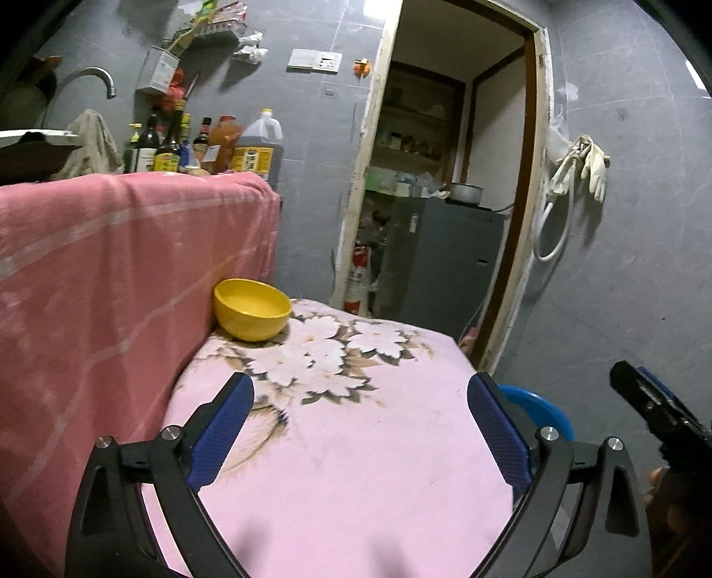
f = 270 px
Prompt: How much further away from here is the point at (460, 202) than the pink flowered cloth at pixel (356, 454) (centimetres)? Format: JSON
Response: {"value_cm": 103.4}

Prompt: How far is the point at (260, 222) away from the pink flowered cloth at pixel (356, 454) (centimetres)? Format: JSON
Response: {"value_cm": 47.5}

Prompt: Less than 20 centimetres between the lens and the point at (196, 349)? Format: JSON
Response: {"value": false}

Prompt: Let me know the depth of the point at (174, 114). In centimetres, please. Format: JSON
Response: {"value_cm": 50.1}

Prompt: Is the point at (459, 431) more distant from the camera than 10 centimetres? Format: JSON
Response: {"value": true}

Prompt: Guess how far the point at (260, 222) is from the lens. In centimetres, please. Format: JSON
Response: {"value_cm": 53.7}

